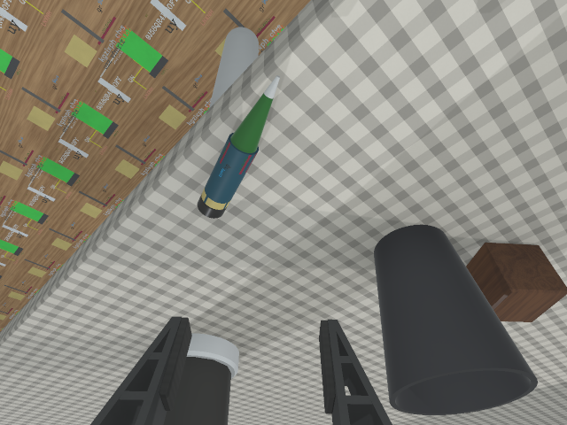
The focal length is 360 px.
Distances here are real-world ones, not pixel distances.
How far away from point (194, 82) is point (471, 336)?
1.019m

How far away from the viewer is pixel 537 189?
0.711ft

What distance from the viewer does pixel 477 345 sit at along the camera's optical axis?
170 mm

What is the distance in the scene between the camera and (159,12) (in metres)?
0.895

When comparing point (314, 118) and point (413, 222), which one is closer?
point (314, 118)

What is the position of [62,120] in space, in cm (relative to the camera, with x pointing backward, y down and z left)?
(-110.5, -28.4, 68.5)

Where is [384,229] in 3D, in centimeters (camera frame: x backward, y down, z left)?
(-24.0, 1.2, -6.8)

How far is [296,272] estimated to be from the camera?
27.3 cm

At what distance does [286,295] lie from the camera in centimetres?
29.7

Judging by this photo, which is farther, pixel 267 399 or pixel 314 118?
pixel 267 399

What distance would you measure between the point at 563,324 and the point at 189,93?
100.4cm

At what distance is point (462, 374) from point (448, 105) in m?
0.161

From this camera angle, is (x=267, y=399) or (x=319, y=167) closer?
(x=319, y=167)

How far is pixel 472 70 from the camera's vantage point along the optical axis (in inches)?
6.40

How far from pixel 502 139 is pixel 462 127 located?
0.025 metres

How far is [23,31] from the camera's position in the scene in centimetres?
91.9

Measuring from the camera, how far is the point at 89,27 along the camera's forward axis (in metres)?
0.915
